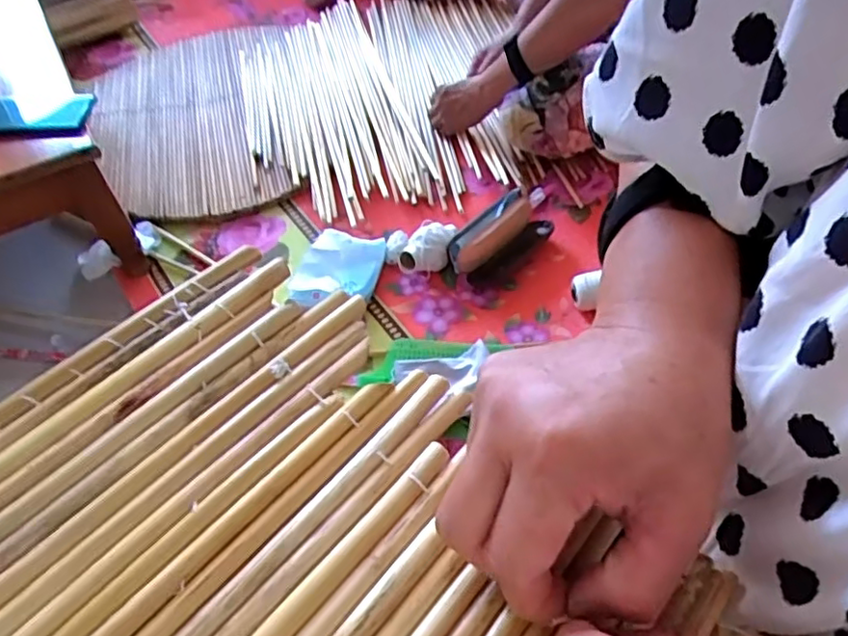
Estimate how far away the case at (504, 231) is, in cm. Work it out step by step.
Opposite edges: (448, 258), (545, 198)
Actual size ~ 16.6 cm
Size in the image = sqrt((545 - 448)**2 + (258 - 198)**2) = 114 px
Focal length ~ 640 px
Depth = focal length * actual size / size in the image = 640 * 16.6 / 114 = 93.2 cm
